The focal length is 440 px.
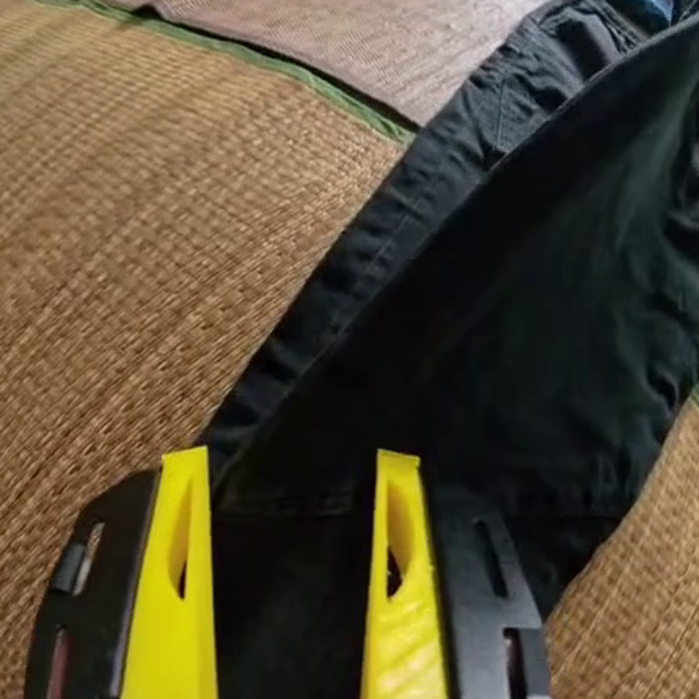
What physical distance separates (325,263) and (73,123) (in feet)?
1.269

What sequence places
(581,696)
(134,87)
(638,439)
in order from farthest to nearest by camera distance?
(134,87)
(638,439)
(581,696)

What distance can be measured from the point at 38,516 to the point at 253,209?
0.341 metres

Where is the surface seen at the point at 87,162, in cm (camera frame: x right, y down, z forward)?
(-28.5, -22.7, 43.2)

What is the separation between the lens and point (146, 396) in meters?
0.339

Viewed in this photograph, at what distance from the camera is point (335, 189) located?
440 mm

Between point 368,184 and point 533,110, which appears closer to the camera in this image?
point 368,184

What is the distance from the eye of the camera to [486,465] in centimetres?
34.2

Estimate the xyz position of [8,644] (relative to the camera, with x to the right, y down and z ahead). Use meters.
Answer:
(-0.291, 0.240, 0.244)

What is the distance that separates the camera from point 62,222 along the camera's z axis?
39.9 centimetres

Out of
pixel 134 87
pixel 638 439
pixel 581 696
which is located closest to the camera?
pixel 581 696

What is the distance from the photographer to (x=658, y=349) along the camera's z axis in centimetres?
42.1

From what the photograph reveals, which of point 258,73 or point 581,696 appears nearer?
point 581,696

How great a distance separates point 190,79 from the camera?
497mm

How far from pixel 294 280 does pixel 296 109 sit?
9.44 inches

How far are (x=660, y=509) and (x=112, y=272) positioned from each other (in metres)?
0.582

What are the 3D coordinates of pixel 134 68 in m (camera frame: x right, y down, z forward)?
(-0.272, -0.402, 0.507)

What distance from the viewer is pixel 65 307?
364 millimetres

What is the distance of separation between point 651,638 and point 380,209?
49.4 centimetres

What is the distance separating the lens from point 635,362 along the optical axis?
0.408 m

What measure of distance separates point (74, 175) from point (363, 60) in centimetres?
39.5

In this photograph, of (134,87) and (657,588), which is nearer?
(657,588)

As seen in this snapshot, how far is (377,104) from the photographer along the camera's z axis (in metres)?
0.512
